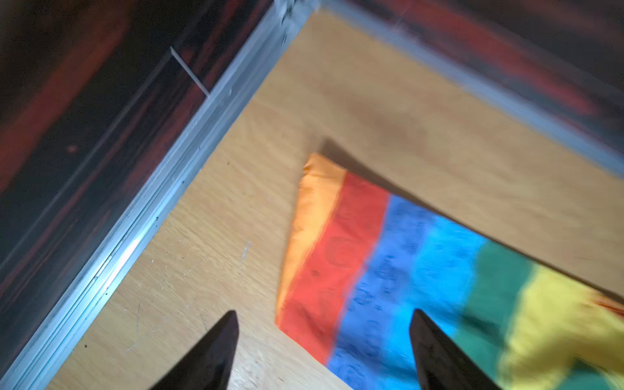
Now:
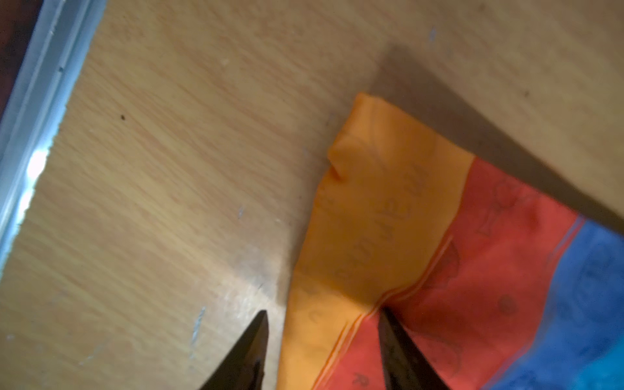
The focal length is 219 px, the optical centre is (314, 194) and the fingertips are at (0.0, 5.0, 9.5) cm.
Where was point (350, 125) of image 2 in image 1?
[308, 160]
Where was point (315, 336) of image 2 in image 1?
[295, 252]
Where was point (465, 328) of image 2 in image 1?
[353, 234]
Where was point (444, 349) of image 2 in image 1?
[346, 243]
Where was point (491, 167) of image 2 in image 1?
[353, 174]
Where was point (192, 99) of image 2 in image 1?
[255, 157]
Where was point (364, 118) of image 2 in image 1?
[312, 158]
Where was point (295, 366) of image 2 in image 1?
[287, 268]
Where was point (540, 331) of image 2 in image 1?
[383, 238]
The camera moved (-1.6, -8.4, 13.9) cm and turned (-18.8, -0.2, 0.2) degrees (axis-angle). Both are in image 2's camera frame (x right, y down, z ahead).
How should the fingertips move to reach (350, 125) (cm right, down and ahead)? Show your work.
Match in image 1: (308, 160)
Lens distortion: small, but non-square pixels can throw off triangulation
Depth by eye ≈ 8.6 cm
Right of the camera ≈ 1.4 cm
Down from the camera ≈ -2.5 cm
From the fingertips = (right, down, depth) - fingertips = (1.4, -2.5, 8.6) - (0.0, 5.0, 9.5) = (1.4, -7.5, -0.9) cm
Between the fingers? no
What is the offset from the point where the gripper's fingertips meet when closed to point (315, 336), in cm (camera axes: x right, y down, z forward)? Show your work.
Match in image 1: (295, 252)
Lens distortion: small
Without the rotation = (295, 252) rotated by (18.8, 0.2, -0.2) degrees = (296, 179)
Disparity in y = 179 - 336 = -157 px
Pixels from centre = 179 - 194 = -15 px
Depth = (focal length × move down - pixels from centre × move ahead) / disparity = (219 × (-8.4) - (-15) × 13.9) / (-157) = (-1839.6 - (-208.5)) / (-157) = -1631.1 / (-157) = 10.4 cm
Right of the camera ≈ 0.1 cm
Down from the camera ≈ 6.4 cm
From the fingertips = (right, down, depth) - fingertips = (0.1, 6.4, 10.4) - (0.0, 5.0, 9.5) = (0.1, 1.4, 0.9) cm
Between the fingers? maybe
